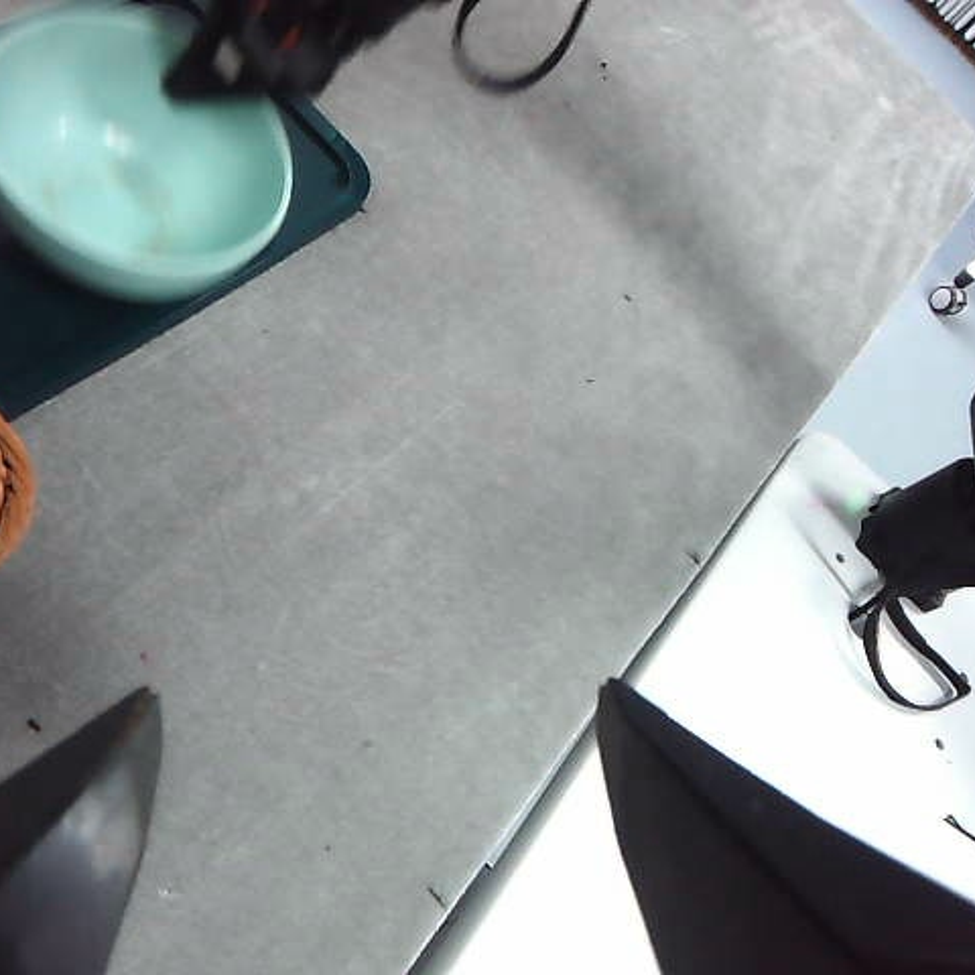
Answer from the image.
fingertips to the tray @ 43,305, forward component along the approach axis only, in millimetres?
281mm from the fingertips.
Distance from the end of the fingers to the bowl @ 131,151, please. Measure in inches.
14in away.
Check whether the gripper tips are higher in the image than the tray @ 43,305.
No.
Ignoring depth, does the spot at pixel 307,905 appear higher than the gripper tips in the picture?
No.
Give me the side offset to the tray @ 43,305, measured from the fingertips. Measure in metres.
Something like 0.14m to the left.
